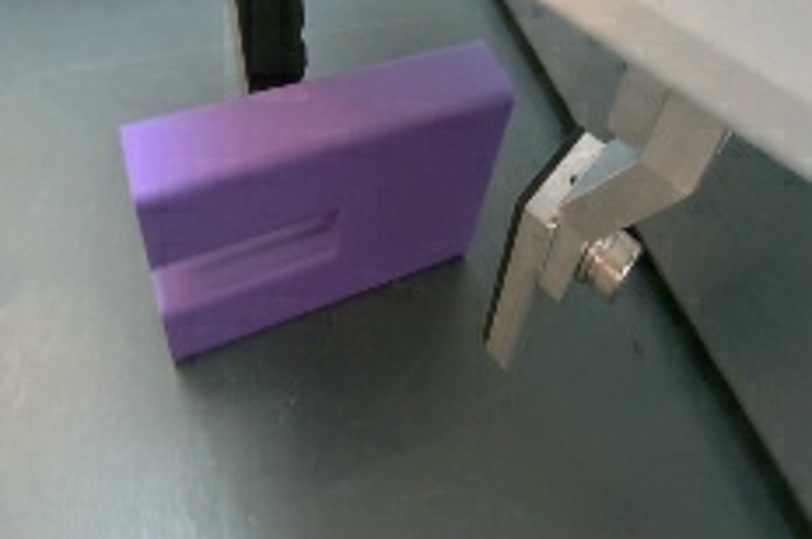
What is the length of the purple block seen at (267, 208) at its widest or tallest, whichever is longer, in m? Approx. 0.097 m
